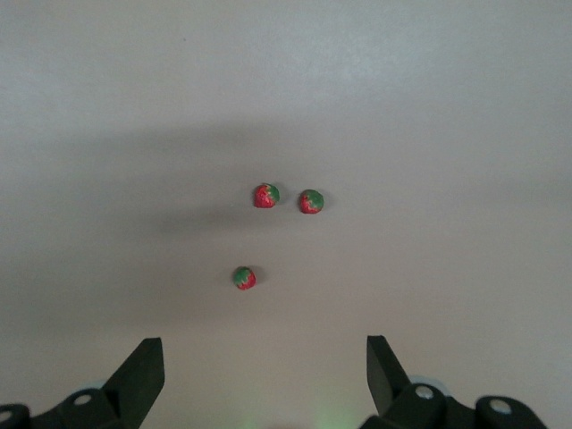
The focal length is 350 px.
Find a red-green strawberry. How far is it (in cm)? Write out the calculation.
Location: (310, 198)
Endpoints: (299, 201), (323, 201)
Apparent size = 323 − 299 = 24 px
Actual size ≈ 3.1 cm
Distance from the camera = focal length × actual size ÷ apparent size = 350 × 3.1 ÷ 24 = 45.2 cm
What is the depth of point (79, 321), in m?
0.562
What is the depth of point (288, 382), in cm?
60.9
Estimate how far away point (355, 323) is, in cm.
56.4
